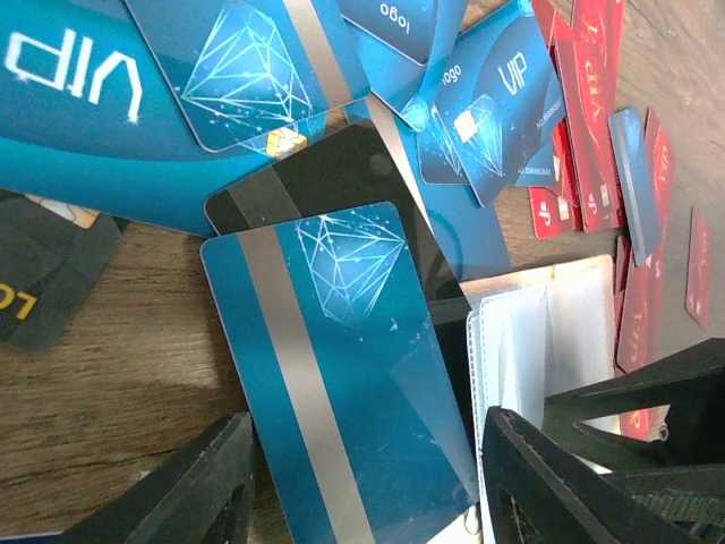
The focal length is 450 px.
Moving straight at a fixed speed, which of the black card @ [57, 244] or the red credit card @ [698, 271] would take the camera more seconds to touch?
the red credit card

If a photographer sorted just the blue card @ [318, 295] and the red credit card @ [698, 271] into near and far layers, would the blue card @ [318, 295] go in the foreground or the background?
the foreground

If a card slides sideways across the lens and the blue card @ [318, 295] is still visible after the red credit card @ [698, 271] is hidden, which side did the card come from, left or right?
right

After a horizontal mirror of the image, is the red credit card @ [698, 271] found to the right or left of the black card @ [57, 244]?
left

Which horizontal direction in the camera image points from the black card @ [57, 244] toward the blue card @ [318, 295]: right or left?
right

